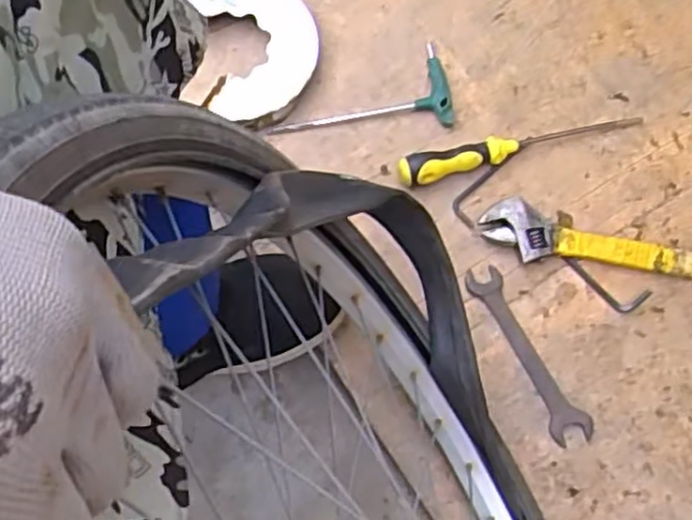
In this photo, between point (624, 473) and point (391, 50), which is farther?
point (391, 50)

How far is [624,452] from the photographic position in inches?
24.83

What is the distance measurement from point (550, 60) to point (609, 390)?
341 millimetres

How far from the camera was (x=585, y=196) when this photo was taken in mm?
701

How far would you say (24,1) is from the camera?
0.307m

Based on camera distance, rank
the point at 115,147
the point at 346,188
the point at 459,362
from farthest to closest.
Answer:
the point at 459,362, the point at 346,188, the point at 115,147

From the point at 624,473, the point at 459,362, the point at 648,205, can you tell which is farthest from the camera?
the point at 648,205

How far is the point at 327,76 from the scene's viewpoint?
0.746m

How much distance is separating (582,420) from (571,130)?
0.287 meters

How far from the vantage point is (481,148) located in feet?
2.287

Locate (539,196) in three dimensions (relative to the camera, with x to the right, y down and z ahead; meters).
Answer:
(0.189, -0.062, 0.700)

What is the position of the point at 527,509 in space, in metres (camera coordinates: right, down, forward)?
(0.149, 0.204, 0.589)

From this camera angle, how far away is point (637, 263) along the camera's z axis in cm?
67.1

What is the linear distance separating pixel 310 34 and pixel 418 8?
12.7cm

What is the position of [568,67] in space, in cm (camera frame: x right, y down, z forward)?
(23.1, -20.0, 74.5)

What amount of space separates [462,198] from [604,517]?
313 mm

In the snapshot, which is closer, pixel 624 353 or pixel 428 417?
pixel 428 417

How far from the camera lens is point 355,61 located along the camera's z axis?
74.7 cm

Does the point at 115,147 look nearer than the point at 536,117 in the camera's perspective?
Yes

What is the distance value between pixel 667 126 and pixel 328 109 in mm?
343

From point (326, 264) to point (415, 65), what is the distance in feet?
1.018

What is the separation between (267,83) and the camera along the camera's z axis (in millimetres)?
708

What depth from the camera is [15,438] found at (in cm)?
10.7
